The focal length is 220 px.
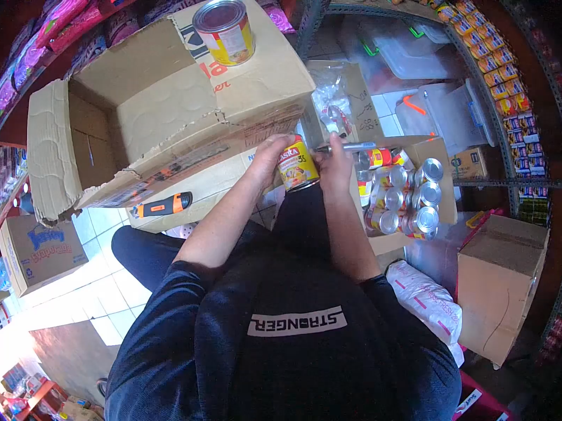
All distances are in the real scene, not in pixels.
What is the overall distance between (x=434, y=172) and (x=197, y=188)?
0.65 m

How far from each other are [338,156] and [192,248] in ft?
0.96

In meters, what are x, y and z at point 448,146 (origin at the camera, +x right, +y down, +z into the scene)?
(0.769, -0.289, 0.729)

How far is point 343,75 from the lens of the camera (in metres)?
0.77

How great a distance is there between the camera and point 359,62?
0.78 meters

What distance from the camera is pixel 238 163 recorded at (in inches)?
18.84

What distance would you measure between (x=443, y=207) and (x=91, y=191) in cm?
95.6

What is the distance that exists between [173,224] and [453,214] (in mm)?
872

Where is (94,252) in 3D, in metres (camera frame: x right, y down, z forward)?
(-0.934, 0.214, 0.766)

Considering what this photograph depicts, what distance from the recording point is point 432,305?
0.59 metres

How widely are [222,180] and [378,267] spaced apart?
0.38 metres

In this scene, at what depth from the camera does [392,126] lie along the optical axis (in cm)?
92.9

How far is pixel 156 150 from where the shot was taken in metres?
0.25

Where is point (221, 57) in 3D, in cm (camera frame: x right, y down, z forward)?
(-8.6, -23.6, 26.0)

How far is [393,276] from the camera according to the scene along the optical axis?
85.9 centimetres

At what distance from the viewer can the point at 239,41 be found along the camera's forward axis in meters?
0.23

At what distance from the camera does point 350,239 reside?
1.225 feet
